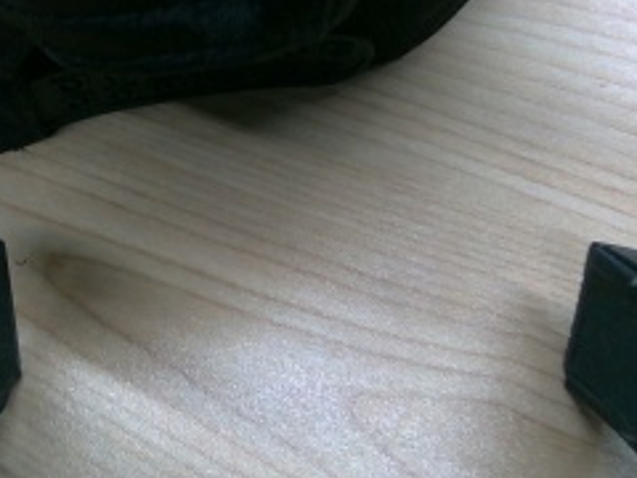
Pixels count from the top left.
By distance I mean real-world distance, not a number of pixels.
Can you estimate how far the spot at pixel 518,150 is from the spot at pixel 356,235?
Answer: about 42 millimeters
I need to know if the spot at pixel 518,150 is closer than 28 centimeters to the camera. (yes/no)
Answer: yes
